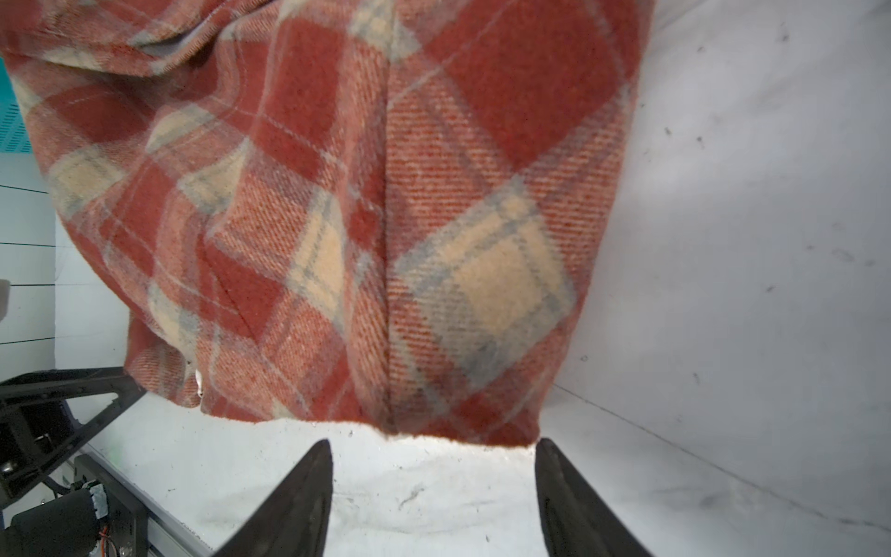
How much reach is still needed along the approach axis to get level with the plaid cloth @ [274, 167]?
about 7.5 cm
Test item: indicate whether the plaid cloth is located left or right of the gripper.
left
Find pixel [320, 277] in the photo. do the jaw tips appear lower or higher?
lower
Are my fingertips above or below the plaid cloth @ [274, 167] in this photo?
below
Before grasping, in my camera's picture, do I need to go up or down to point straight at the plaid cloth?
up
